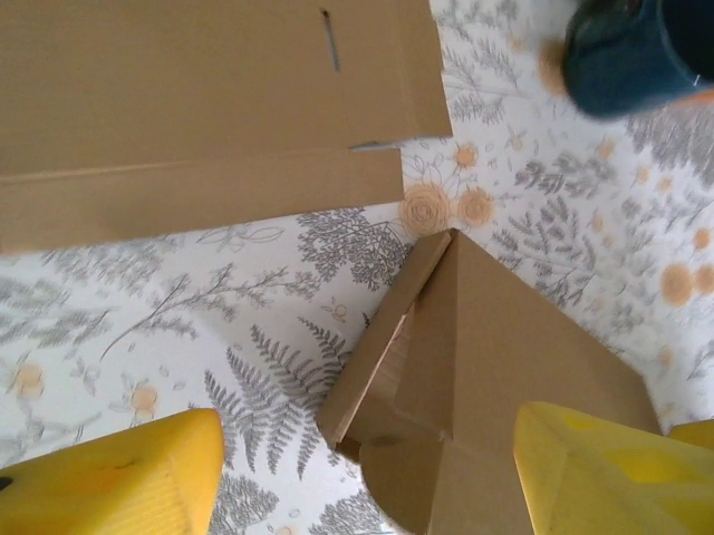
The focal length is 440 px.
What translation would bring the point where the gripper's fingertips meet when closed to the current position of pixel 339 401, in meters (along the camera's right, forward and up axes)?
(-0.014, 0.162, -0.044)

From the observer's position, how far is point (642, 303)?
1.233 feet

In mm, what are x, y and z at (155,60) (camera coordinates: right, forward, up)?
(-118, 248, 119)

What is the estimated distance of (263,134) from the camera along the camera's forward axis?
0.862 feet

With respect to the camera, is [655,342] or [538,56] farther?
[655,342]

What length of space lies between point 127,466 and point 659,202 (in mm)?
449

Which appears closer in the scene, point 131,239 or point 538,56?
point 131,239

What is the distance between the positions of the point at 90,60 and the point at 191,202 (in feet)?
0.30

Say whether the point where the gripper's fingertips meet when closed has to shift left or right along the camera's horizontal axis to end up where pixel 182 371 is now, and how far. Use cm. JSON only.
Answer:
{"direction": "left", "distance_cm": 10.6}

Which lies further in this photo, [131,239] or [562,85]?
[562,85]

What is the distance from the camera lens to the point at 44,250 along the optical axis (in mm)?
230

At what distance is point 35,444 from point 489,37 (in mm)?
393

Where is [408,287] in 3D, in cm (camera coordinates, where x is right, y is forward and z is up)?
(3.0, 27.2, -1.2)

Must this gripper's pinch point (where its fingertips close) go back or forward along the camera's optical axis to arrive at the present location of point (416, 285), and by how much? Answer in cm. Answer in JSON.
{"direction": "forward", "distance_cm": 17.1}

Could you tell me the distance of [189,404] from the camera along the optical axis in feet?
0.83

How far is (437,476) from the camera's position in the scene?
158 millimetres

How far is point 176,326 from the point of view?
252 mm

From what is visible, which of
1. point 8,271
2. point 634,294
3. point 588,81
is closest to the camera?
point 8,271

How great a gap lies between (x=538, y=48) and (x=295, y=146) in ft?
0.72

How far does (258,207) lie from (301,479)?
0.17 meters

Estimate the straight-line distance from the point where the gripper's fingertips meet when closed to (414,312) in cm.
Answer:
16.6

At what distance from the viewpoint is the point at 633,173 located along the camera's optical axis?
0.38m

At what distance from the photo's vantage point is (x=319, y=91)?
10.70 inches

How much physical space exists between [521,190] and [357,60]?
156 mm

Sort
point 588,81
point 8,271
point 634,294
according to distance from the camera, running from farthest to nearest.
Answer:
point 634,294 → point 588,81 → point 8,271

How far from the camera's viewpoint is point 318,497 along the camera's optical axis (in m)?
0.28

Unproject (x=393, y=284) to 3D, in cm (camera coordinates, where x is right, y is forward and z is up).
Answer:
(2.2, 29.4, -1.1)
